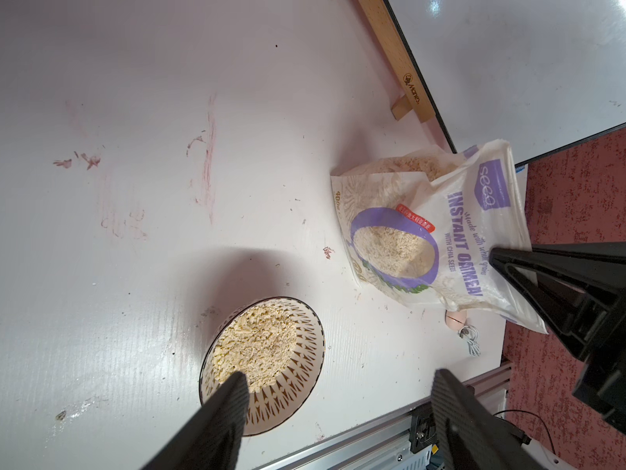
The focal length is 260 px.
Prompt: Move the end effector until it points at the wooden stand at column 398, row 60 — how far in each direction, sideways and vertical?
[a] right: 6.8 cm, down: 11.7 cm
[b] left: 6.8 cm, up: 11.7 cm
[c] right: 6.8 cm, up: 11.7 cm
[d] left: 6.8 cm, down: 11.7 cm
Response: [c]

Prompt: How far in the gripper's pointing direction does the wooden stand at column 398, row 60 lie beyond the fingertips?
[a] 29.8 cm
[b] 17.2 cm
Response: [a]

